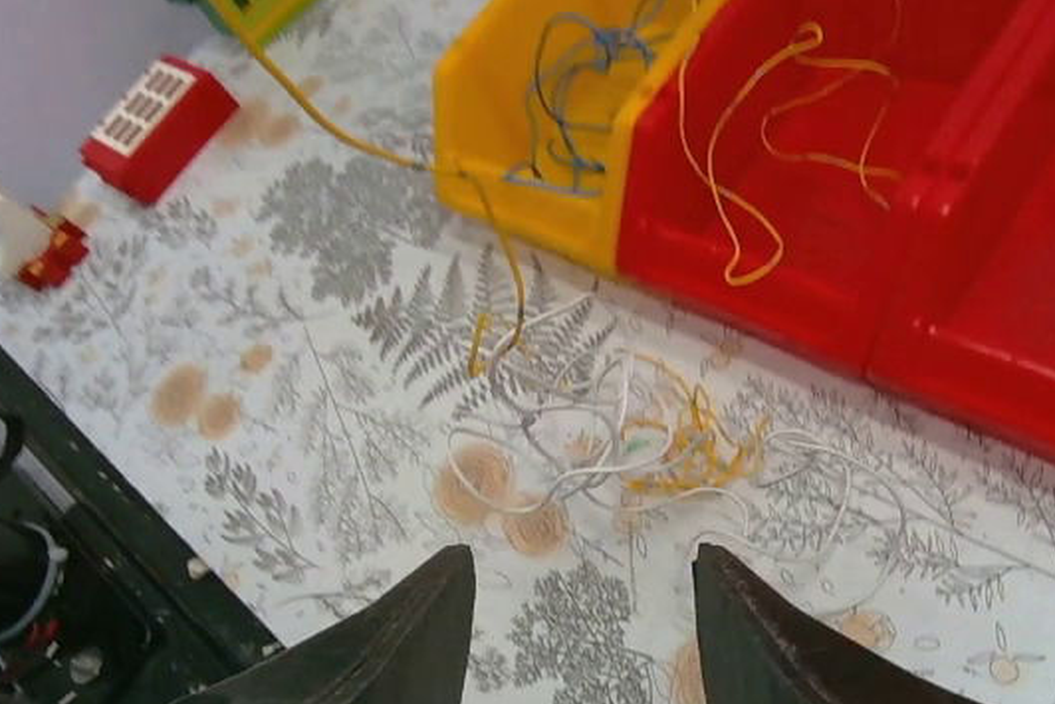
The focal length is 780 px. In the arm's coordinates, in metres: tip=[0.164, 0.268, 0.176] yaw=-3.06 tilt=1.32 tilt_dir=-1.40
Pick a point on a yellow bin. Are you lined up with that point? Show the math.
Yellow bin: pixel (494, 129)
Going straight down, the gripper lands at: (733, 692)
Offset right in the picture ≈ -0.097 m
Offset up in the picture ≈ 0.280 m
Picture right, in the arm's axes = (cos(yaw), sin(yaw)) = (cos(-3.06), sin(-3.06)) = (-0.997, -0.082)
Picture up, in the arm's axes = (-sin(yaw), cos(yaw)) = (0.082, -0.997)
Move = offset right × picture right + offset up × picture up = -0.097 × (-0.997, -0.082) + 0.280 × (0.082, -0.997) = (0.120, -0.271) m
New position = tip + move = (0.164, 0.268) + (0.120, -0.271) = (0.284, -0.003) m
Distance to move = √(0.120² + (-0.271)²) = 0.296 m
Lined up (within 0.02 m)? 0.296 ≥ 0.02, so no
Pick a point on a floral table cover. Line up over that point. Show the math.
Floral table cover: pixel (256, 336)
Going straight down, the gripper lands at: (733, 692)
Offset right in the picture ≈ -0.264 m
Offset up in the picture ≈ 0.213 m
Picture right, in the arm's axes = (cos(yaw), sin(yaw)) = (cos(-3.06), sin(-3.06)) = (-0.997, -0.082)
Picture up, in the arm's axes = (-sin(yaw), cos(yaw)) = (0.082, -0.997)
Move = offset right × picture right + offset up × picture up = -0.264 × (-0.997, -0.082) + 0.213 × (0.082, -0.997) = (0.281, -0.191) m
New position = tip + move = (0.164, 0.268) + (0.281, -0.191) = (0.445, 0.077) m
Distance to move = √(0.281² + (-0.191)²) = 0.340 m
Already lined up (within 0.02 m)? 0.340 ≥ 0.02, so no
